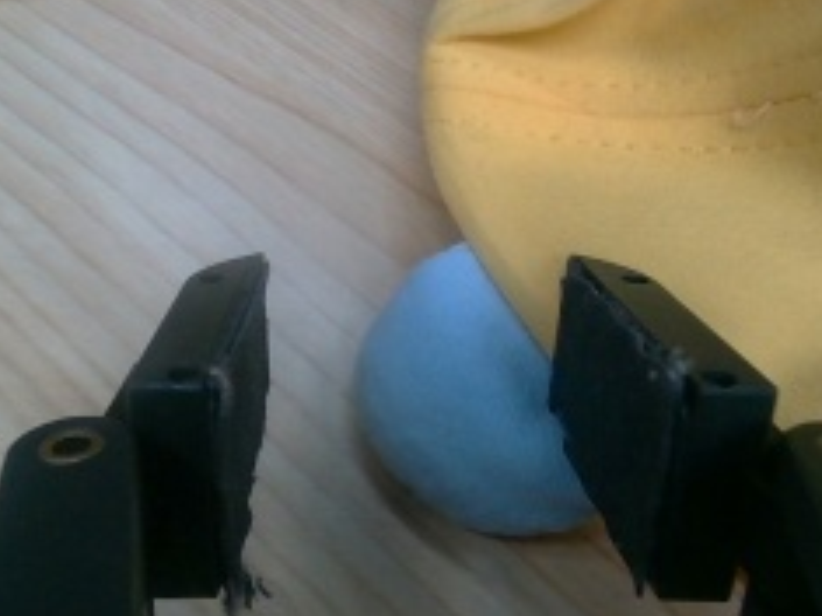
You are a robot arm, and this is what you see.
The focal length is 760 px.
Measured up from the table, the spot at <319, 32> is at 0.000 metres.
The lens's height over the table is 0.122 metres.
